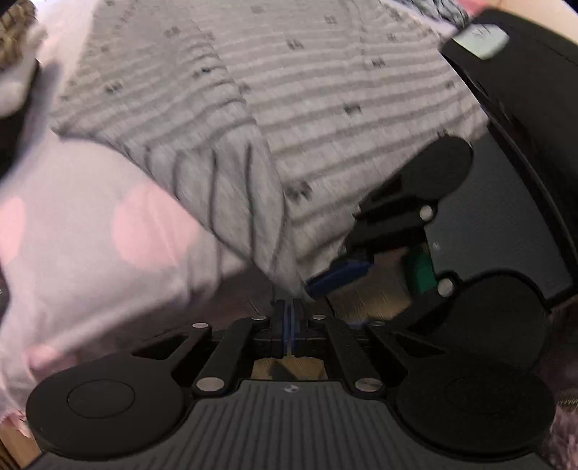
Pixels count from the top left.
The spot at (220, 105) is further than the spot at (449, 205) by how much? 0.109m
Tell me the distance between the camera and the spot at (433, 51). 0.296m
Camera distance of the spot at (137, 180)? 0.180m
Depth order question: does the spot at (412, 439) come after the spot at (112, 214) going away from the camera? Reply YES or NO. NO
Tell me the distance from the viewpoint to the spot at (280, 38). 0.257m
